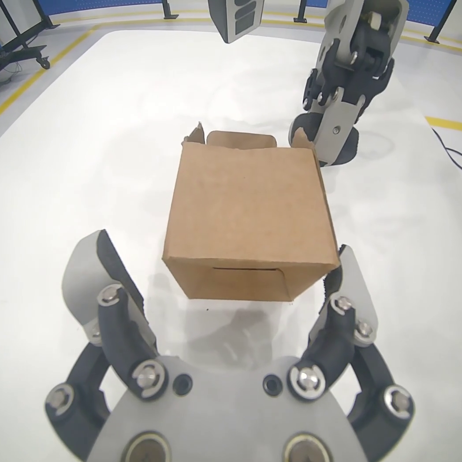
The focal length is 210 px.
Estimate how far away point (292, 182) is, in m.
0.11
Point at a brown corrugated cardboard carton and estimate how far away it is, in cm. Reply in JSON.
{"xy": [250, 228], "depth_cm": 9.5}
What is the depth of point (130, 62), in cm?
35.0
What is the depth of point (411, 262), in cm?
18.3
